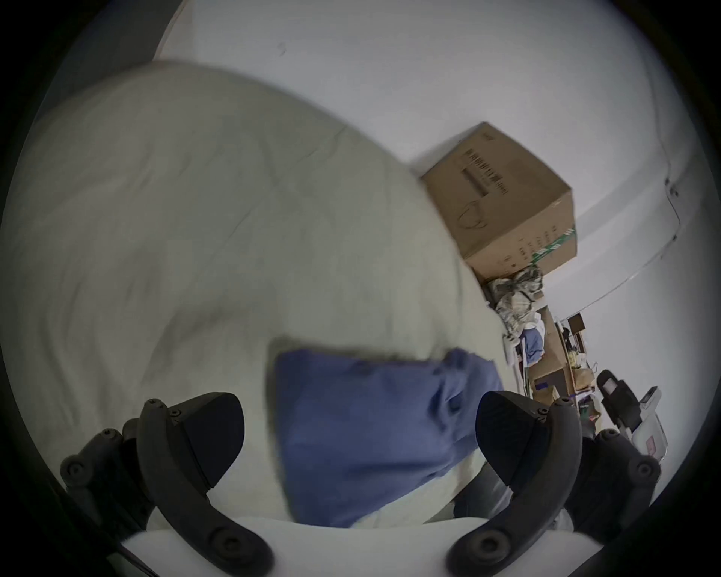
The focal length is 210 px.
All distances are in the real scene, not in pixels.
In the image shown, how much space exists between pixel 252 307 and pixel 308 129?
0.527m

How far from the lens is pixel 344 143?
55.5cm

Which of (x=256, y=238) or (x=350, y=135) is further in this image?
(x=350, y=135)

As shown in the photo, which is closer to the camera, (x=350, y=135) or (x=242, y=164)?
(x=242, y=164)

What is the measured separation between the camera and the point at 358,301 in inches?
10.49

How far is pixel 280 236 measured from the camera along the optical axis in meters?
0.235

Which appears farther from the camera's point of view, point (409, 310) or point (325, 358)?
point (409, 310)

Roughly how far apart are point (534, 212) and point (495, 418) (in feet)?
2.470

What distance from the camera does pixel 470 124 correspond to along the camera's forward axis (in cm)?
75.0

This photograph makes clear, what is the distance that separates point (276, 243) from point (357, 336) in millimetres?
140

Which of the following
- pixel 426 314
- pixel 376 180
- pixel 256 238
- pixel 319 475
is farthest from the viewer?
pixel 376 180

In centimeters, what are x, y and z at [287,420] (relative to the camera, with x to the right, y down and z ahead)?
(-5.7, 10.2, 13.9)

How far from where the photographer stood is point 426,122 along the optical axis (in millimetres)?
761

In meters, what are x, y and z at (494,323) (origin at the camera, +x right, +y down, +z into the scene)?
(0.466, 0.121, 0.647)

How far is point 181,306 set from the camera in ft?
0.434

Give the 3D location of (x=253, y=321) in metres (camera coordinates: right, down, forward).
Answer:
(-0.094, 0.028, 0.170)

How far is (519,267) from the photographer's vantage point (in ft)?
2.478

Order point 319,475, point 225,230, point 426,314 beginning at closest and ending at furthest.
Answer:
point 319,475 → point 225,230 → point 426,314

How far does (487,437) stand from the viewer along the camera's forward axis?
2.52 inches

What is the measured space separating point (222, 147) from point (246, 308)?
270 millimetres

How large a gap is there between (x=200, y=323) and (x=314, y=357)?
0.328 ft

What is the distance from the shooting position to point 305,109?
54.6 centimetres

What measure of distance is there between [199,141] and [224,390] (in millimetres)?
341
